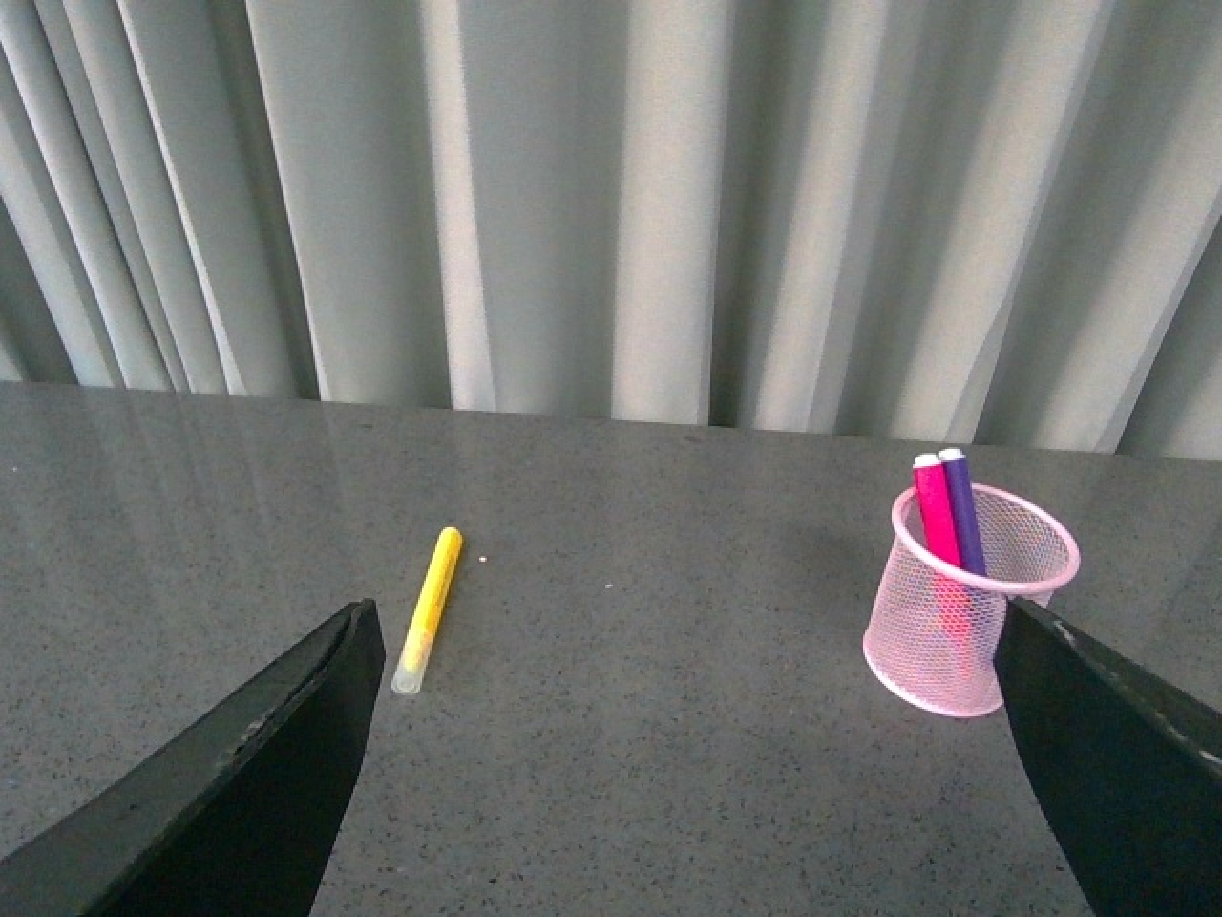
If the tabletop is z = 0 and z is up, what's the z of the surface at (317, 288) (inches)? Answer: 4.6
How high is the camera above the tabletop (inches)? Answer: 12.3
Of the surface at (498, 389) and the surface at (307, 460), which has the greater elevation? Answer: surface at (498, 389)
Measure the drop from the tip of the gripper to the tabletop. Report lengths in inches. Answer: 9.5
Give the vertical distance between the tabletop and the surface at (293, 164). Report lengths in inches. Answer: 8.5
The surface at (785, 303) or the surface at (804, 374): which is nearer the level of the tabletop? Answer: surface at (804, 374)
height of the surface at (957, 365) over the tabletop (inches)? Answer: 3.0
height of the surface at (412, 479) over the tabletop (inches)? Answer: 0.0
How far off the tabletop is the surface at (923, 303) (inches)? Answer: 4.7
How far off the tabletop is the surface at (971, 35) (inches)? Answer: 12.4
